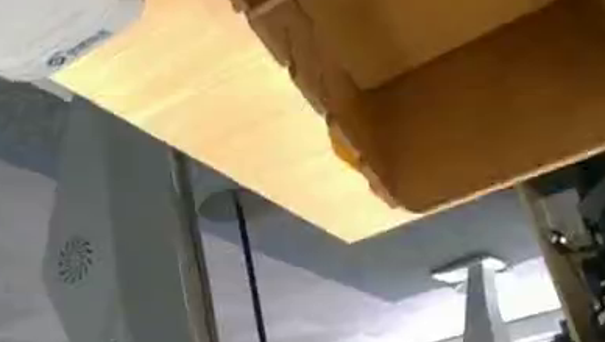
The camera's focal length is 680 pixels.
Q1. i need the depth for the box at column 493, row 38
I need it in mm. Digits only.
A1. 311

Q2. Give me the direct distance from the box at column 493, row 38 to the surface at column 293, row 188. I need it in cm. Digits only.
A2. 27.8

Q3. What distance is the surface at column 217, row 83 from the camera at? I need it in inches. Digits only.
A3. 16.2

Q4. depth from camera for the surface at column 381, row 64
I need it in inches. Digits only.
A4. 12.4

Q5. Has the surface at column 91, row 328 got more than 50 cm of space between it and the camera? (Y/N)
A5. Y

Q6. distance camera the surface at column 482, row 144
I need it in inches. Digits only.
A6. 11.6

